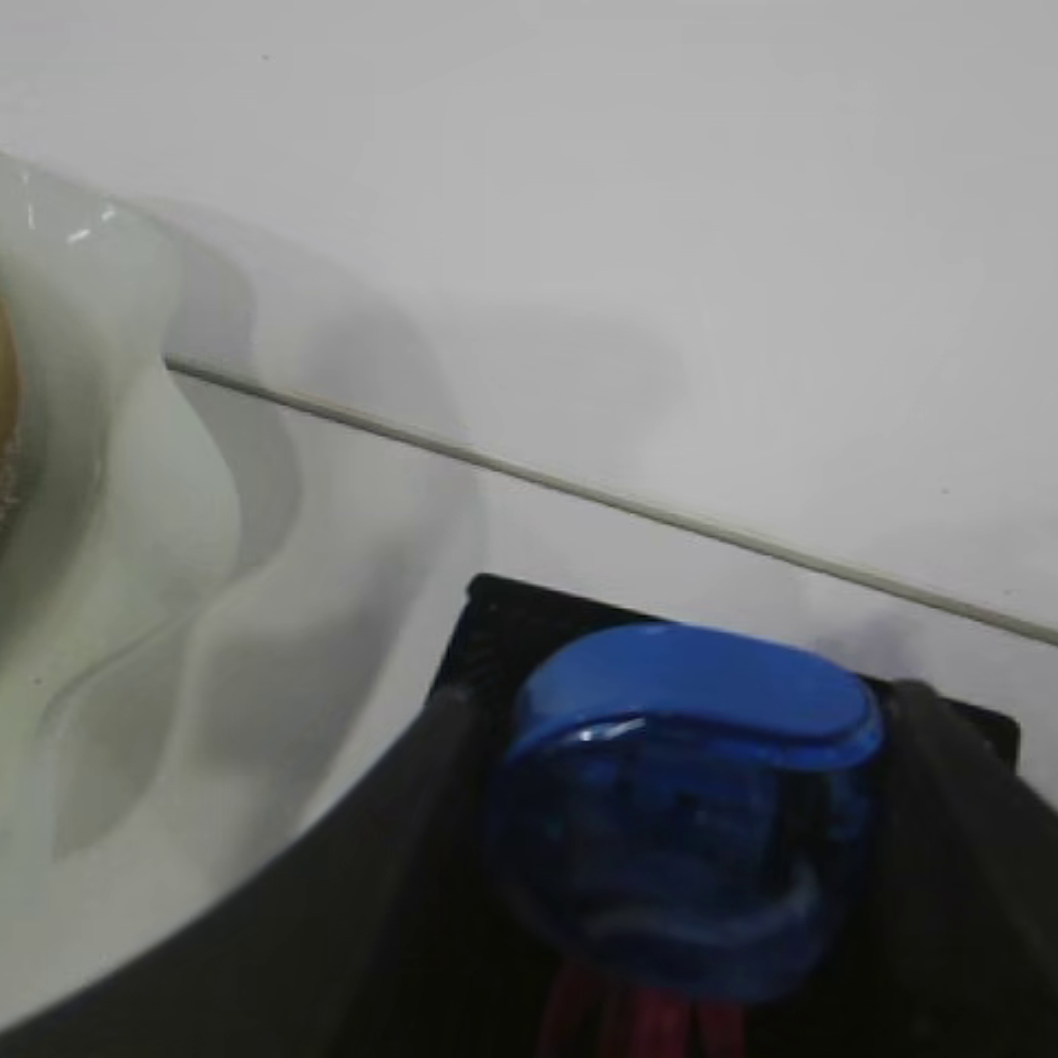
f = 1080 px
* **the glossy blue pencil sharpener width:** 3.7cm.
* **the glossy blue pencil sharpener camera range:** 10.2cm.
